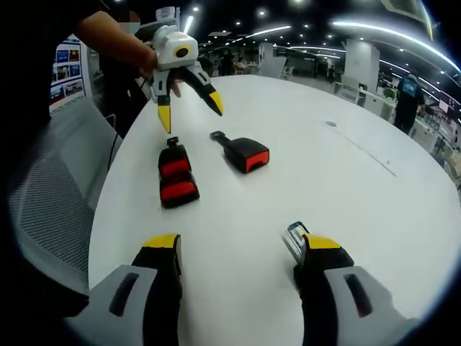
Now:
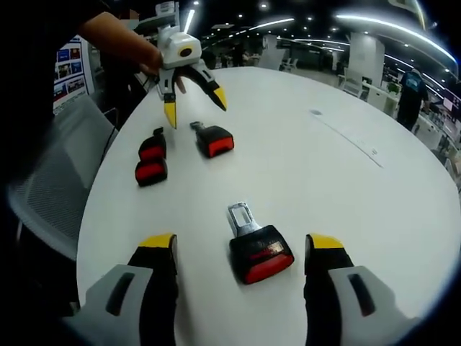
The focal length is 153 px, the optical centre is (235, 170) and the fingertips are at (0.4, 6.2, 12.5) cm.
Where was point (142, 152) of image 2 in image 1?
[161, 162]
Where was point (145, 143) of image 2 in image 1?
[163, 153]
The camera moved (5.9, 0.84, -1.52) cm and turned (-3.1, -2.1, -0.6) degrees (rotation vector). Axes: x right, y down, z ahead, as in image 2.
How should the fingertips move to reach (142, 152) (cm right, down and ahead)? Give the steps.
In image 1: (161, 162)
Lens distortion: too large to triangulate
Depth by eye ≈ 23.4 cm
Right of the camera ≈ -16.5 cm
Down from the camera ≈ -3.2 cm
Offset = (right, down, depth) − fingertips = (-16.5, -3.2, 23.4) − (0.4, 6.2, 12.5) = (-16.9, -9.4, 10.9) cm
Between the fingers? no
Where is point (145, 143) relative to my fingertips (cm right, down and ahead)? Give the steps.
In image 1: (163, 153)
Lens distortion: too large to triangulate
Depth by eye ≈ 25.5 cm
Right of the camera ≈ -17.4 cm
Down from the camera ≈ -5.3 cm
Offset = (right, down, depth) − fingertips = (-17.4, -5.3, 25.5) − (0.4, 6.2, 12.5) = (-17.8, -11.5, 13.0) cm
Between the fingers? no
